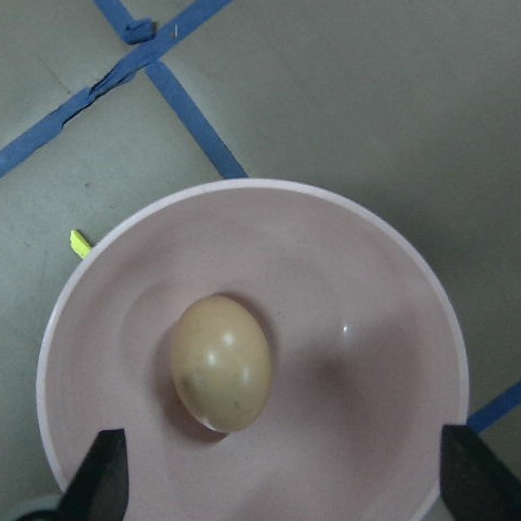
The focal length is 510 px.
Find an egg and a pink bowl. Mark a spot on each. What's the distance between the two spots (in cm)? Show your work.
Egg: pixel (221, 363), depth: about 20.9 cm
Pink bowl: pixel (356, 316), depth: about 22.2 cm
Difference across the image: about 6.1 cm
Depth difference = 22.2 - 20.9 = 1.3 cm
Total distance = sqrt(difference across the image^2 + depth difference^2) = sqrt(6.1^2 + 1.3^2) = 6.2 cm
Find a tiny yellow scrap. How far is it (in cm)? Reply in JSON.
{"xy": [78, 244], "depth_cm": 24.0}
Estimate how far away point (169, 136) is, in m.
0.239
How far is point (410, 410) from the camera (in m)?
0.197
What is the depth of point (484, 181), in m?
0.243
